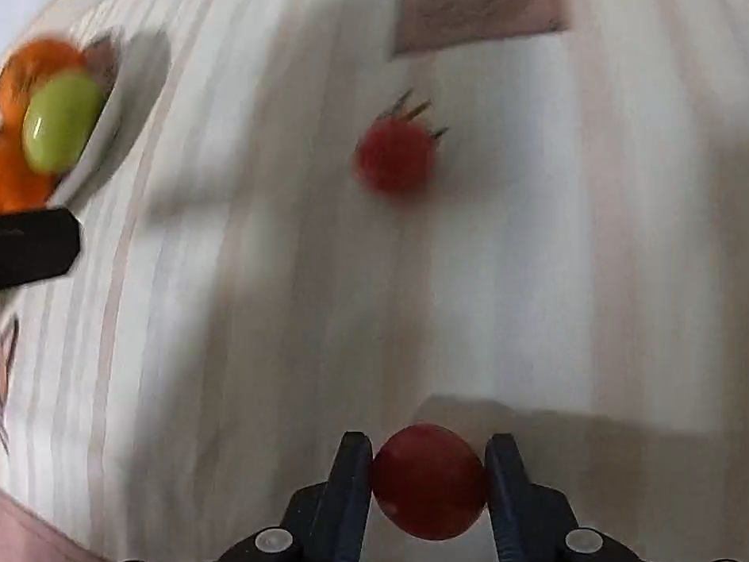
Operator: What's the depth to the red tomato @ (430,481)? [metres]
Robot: 0.103 metres.
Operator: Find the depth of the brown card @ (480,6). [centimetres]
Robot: 17.4 centimetres.
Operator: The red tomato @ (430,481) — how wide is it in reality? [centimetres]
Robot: 2.7 centimetres.
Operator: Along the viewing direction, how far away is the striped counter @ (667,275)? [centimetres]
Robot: 13.2 centimetres.
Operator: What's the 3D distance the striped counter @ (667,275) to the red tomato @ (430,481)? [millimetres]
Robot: 90 millimetres.
